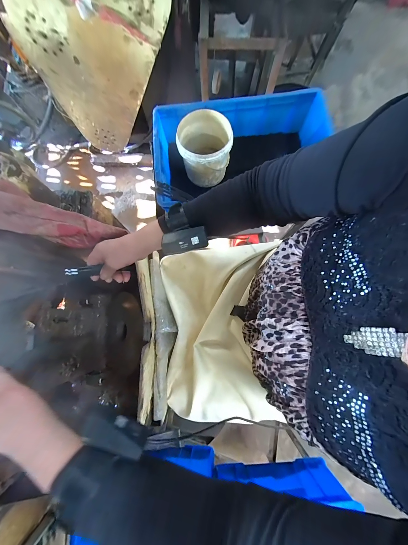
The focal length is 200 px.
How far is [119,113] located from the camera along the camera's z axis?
3.329 ft

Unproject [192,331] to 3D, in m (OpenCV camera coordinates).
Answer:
(-0.030, 0.158, 0.533)

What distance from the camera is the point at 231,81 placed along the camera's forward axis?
1.604 meters

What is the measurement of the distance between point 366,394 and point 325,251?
0.132 meters

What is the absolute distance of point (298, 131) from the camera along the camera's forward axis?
713mm

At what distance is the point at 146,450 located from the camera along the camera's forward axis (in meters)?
0.485

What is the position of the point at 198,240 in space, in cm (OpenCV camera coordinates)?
(-0.8, -4.8, 30.5)

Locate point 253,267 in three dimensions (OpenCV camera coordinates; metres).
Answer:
(0.113, -0.010, 0.451)

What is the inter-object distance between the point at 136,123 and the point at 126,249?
121.4 centimetres

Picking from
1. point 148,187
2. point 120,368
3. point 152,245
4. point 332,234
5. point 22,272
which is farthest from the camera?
point 148,187

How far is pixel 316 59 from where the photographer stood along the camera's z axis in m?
1.496

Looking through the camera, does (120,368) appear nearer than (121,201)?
Yes

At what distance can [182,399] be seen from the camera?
20.06 inches

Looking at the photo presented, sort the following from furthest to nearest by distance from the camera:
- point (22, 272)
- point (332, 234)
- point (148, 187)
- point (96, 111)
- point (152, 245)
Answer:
point (148, 187), point (96, 111), point (22, 272), point (152, 245), point (332, 234)

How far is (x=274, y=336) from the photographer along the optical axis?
225 mm

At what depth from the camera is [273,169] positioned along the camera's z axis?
10.30 inches

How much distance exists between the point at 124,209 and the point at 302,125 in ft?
3.677

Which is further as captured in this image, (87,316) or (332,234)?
(87,316)

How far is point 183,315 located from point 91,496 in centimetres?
35.7

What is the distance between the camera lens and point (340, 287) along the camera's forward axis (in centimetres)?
19.2

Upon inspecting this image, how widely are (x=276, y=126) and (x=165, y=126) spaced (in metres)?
0.382

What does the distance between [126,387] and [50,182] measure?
1.562m

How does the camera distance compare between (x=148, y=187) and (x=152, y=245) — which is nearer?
(x=152, y=245)
